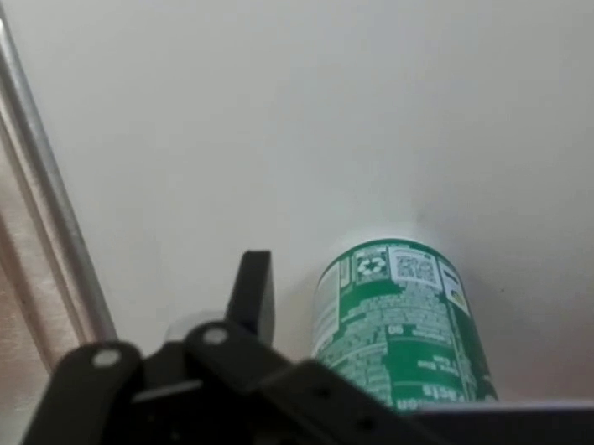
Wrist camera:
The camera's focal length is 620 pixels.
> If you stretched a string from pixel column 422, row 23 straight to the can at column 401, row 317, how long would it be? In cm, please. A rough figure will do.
9cm
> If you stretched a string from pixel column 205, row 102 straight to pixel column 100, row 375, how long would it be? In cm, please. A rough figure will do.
12cm
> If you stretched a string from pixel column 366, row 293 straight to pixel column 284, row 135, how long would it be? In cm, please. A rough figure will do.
6cm
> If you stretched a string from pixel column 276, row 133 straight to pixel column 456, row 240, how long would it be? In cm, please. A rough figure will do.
8cm
